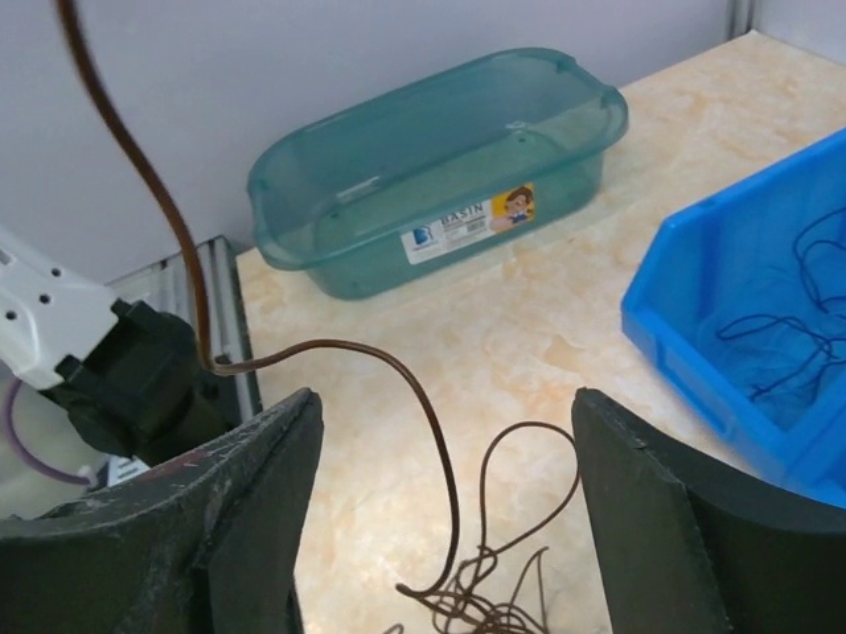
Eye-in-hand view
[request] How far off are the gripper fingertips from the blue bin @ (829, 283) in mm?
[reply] 405 millimeters away.
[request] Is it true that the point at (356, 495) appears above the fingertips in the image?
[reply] No.
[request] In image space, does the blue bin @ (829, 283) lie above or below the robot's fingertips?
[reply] The blue bin @ (829, 283) appears above the robot's fingertips in the image.
